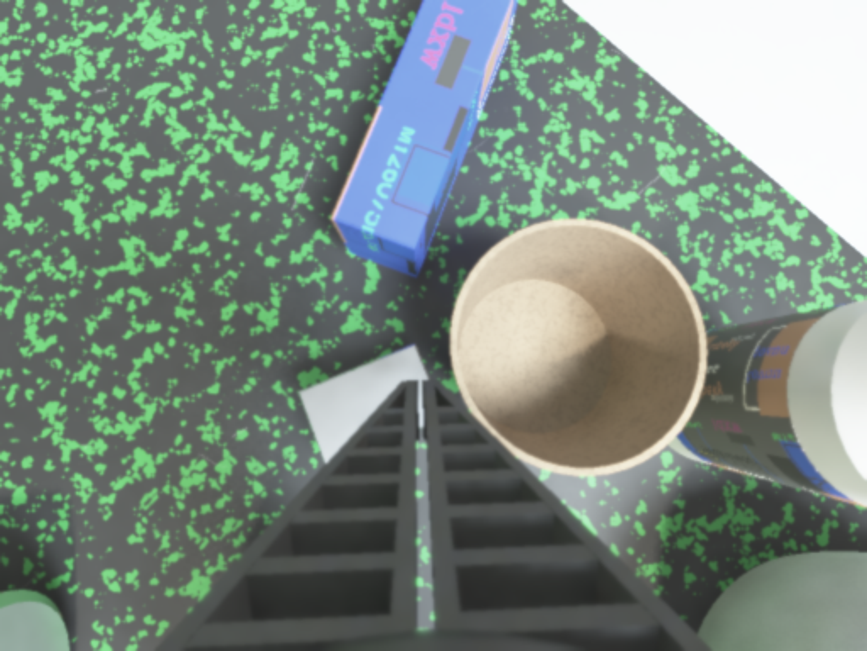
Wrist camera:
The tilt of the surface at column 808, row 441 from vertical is 0 degrees.
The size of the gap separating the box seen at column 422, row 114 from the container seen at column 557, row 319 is 25mm.
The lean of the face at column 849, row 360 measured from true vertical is 32 degrees.
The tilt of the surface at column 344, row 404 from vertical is 90 degrees.
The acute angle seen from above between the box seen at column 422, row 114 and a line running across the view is 70 degrees.
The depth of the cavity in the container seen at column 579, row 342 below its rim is 56mm.
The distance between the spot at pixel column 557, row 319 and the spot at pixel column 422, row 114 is 104mm.
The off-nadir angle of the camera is 8 degrees.
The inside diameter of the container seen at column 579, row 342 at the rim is 79mm.
